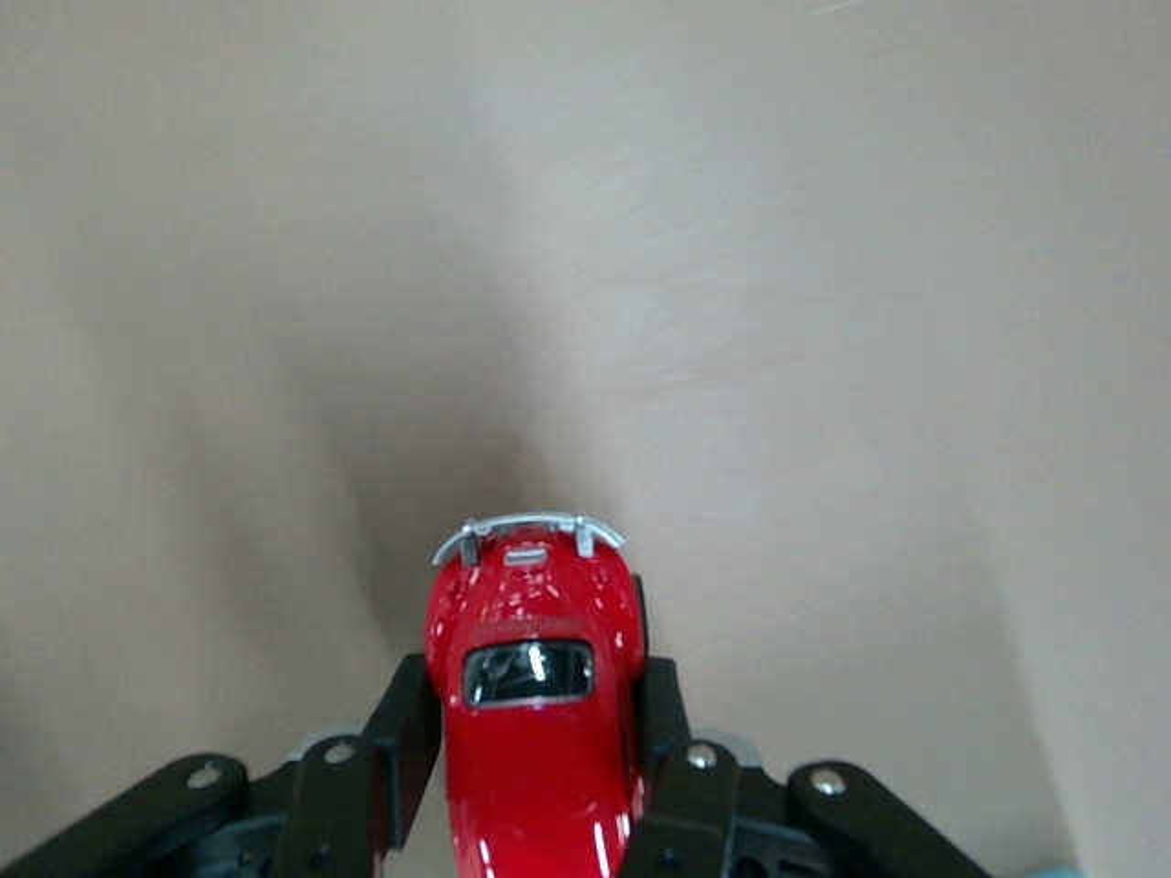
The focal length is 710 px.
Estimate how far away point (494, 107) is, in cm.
19.5
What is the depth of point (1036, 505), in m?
0.224
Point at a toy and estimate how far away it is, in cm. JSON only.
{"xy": [533, 734], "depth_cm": 12.7}
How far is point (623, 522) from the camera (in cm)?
21.2
